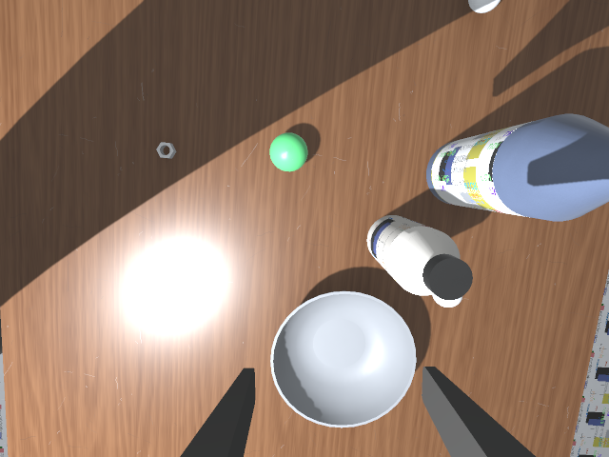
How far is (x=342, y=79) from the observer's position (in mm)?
363

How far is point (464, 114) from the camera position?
369 mm

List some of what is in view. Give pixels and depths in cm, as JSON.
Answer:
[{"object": "ball", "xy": [288, 151], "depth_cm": 33.4}, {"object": "bottle", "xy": [420, 258], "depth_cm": 25.6}, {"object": "bowl", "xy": [343, 359], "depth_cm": 40.4}, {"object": "nut", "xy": [161, 149], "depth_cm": 36.7}]

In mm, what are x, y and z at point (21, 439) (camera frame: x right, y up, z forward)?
(-349, -260, 420)

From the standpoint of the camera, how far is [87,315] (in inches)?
15.67

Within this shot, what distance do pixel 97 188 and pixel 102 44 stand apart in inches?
5.92

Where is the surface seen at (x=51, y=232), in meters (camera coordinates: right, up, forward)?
(-0.285, -0.005, 0.384)

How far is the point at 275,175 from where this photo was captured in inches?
14.83

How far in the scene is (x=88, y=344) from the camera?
1.322ft

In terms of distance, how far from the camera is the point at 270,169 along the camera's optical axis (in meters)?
0.376

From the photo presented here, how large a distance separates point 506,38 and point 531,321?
0.318 m

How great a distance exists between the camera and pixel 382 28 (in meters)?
0.356

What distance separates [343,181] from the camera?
1.241 ft

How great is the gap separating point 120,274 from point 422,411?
0.397 meters

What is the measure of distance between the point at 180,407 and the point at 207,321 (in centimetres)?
11.6

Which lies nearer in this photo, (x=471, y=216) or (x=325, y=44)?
(x=325, y=44)

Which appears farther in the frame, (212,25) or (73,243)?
(73,243)
